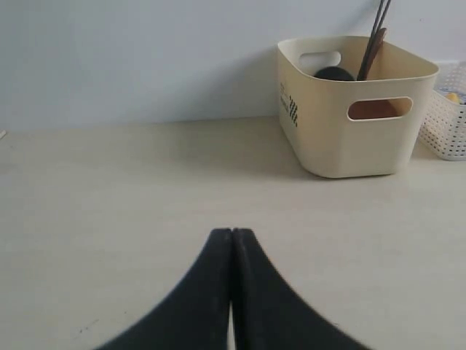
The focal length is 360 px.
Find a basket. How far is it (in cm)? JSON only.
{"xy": [336, 144], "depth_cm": 46.4}
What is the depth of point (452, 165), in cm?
52.5
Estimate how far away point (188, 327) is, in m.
0.06
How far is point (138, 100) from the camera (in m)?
0.67
